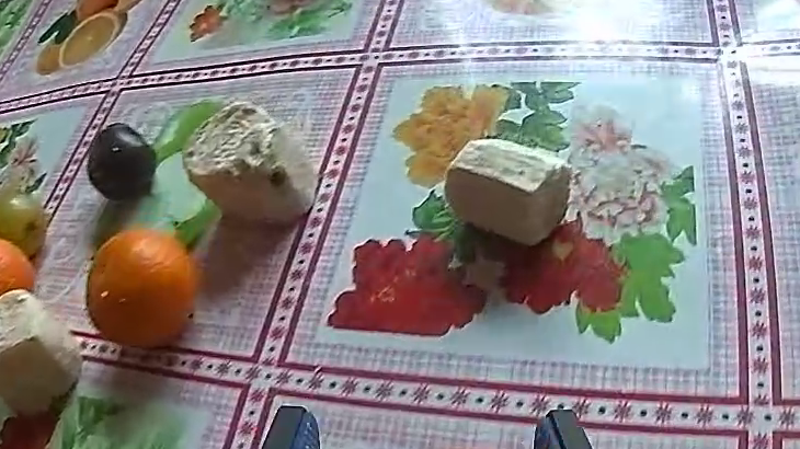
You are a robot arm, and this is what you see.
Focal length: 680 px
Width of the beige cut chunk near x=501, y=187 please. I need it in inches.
1.2
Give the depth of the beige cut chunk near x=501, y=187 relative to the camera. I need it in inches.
6.5
